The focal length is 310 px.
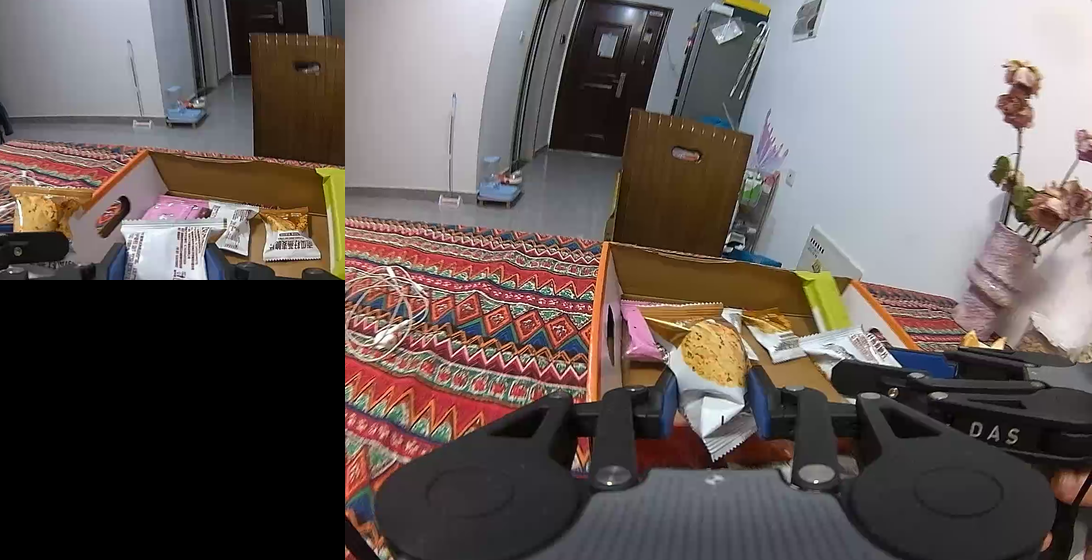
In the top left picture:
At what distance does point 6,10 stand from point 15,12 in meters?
0.195

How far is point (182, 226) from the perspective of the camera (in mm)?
144

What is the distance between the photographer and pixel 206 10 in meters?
3.820

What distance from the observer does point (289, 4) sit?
396.2 centimetres

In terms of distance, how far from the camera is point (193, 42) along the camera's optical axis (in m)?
3.536

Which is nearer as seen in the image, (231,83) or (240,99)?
(240,99)

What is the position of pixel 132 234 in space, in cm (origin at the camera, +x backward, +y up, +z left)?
(-14.0, -4.4, 1.8)

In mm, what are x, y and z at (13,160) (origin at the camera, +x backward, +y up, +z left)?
(-653, -41, 365)

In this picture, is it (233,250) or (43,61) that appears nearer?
(233,250)

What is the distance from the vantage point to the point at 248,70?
4.607 meters

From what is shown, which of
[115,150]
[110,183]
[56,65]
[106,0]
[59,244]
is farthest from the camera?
[56,65]

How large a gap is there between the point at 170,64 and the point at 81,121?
1183mm

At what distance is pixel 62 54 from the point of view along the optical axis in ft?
10.223

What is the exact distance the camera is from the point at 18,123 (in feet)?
12.229

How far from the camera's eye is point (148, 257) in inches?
5.12

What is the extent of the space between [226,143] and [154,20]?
1.257 meters

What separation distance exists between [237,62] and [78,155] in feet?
14.248

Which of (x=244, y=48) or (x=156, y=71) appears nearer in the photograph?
(x=156, y=71)

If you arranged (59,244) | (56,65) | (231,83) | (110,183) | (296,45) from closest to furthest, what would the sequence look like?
(59,244) < (110,183) < (296,45) < (56,65) < (231,83)

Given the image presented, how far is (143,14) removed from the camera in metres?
2.598

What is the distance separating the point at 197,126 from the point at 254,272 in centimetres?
276.8

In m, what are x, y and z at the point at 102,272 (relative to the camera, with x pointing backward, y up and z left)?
(-0.098, -0.045, 0.024)

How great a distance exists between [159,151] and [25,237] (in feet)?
0.954
